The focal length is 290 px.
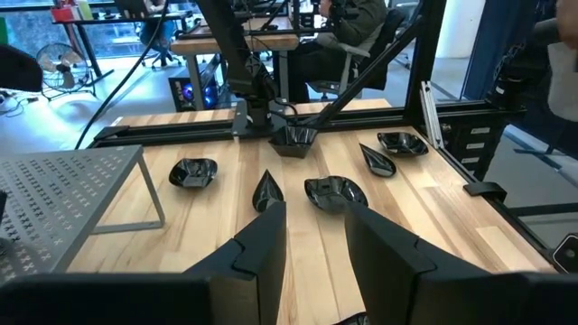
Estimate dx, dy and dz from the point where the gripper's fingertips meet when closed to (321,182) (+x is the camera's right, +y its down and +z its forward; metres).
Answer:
(0.039, 0.010, 0.372)

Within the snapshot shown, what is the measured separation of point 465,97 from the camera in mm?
2958

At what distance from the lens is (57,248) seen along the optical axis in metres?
0.238

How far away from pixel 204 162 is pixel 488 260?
0.468m

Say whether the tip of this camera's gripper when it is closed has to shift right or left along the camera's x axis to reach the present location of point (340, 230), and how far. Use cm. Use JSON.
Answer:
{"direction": "right", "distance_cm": 6.1}

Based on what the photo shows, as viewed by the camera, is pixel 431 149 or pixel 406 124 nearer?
pixel 431 149

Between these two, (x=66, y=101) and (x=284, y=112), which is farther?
(x=66, y=101)

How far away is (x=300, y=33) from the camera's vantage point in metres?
1.868

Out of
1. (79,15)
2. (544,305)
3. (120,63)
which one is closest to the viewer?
(544,305)

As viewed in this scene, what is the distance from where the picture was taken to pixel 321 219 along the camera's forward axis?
1.462 feet

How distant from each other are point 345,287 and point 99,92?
413.6cm

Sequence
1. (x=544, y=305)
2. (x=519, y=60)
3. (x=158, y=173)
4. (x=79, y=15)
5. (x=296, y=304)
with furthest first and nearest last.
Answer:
1. (x=79, y=15)
2. (x=519, y=60)
3. (x=158, y=173)
4. (x=296, y=304)
5. (x=544, y=305)

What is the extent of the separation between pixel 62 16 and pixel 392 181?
4.419 meters

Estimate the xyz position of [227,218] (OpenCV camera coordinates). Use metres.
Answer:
(-0.099, 0.083, 0.454)

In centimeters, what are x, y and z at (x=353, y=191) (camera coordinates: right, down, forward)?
(9.7, 4.1, 45.5)

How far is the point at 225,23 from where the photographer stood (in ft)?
1.653

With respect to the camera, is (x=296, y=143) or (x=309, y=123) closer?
(x=296, y=143)

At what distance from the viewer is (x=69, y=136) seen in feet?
8.712

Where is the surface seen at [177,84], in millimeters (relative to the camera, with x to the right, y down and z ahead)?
(-937, -669, 2410)

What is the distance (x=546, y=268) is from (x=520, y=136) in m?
2.582

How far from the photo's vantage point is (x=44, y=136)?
2.674m

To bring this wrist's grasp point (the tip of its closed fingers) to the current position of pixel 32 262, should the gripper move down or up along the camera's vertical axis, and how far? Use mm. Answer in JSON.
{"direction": "down", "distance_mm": 57}

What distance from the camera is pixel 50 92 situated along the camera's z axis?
139.26 inches

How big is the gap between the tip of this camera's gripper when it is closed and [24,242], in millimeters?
275

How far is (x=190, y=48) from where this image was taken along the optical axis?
5.558 ft

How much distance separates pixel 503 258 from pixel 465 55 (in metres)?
4.076

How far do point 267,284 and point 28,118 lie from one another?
4.089 m
